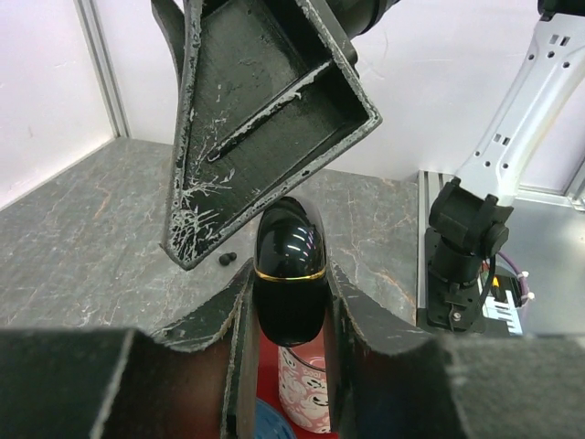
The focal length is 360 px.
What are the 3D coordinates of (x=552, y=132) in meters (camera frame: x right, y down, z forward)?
(0.474, -0.165, 0.658)

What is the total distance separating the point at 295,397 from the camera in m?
0.315

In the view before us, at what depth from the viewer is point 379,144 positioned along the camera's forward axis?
756 mm

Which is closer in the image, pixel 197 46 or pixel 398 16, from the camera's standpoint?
pixel 197 46

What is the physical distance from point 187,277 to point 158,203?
0.673ft

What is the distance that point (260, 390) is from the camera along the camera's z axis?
0.378m

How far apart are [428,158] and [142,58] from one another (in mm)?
654

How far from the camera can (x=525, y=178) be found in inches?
28.38

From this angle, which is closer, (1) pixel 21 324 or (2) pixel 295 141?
(2) pixel 295 141

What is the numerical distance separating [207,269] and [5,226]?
1.184 ft

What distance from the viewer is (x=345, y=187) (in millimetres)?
709

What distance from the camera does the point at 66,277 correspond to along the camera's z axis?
19.65 inches

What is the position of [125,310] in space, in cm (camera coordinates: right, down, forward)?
(-22.2, 11.6, 45.8)

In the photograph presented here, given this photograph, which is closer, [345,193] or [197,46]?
[197,46]

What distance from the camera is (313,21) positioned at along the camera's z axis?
10.0 cm

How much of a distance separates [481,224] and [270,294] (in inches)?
14.77

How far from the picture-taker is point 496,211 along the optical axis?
0.405 m
